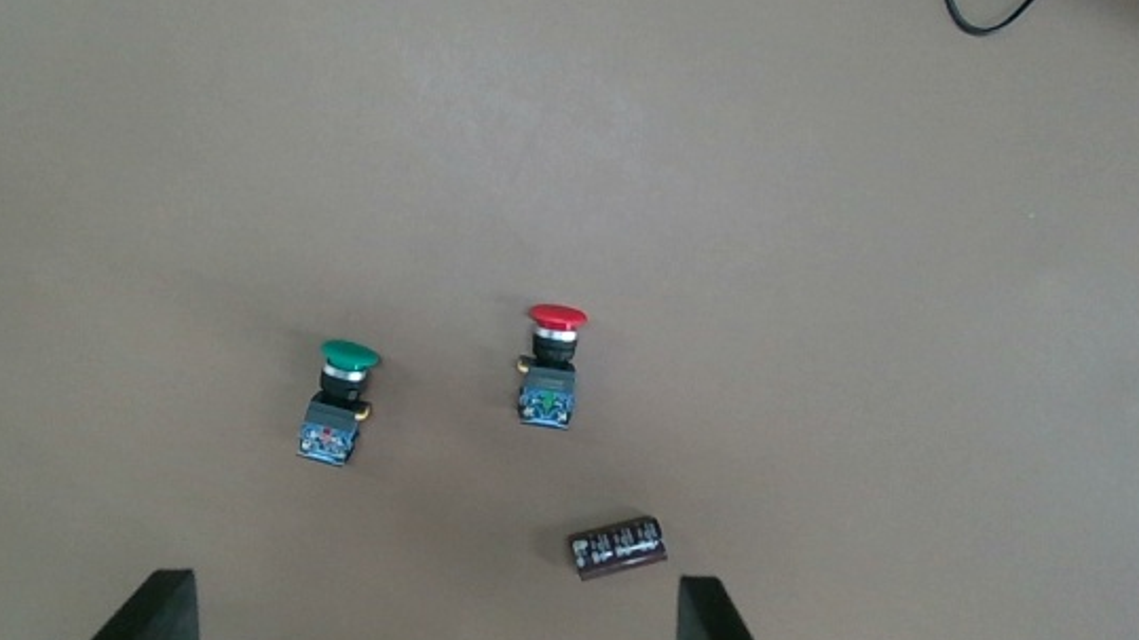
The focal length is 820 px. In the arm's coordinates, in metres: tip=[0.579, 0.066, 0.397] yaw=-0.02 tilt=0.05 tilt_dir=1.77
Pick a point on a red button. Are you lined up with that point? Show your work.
Red button: at (552, 366)
Going straight down, the gripper lands at: (485, 348)
Error right in the image ≈ 0.044 m
Error up in the image ≈ -0.010 m
Image right, in the arm's axes = (cos(yaw), sin(yaw)) = (cos(-0.02), sin(-0.02)) = (1.000, -0.020)
Image up, in the arm's axes = (-sin(yaw), cos(yaw)) = (0.020, 1.000)
Move = error right × image right + error up × image up = 0.044 × (1.000, -0.020) + (-0.010) × (0.020, 1.000) = (0.044, -0.011) m
New position = tip + move = (0.579, 0.066) + (0.044, -0.011) = (0.623, 0.055) m
Distance to move = √(0.044² + (-0.011)²) = 0.045 m
Lined up (within 0.02 m)? 0.045 ≥ 0.02, so no
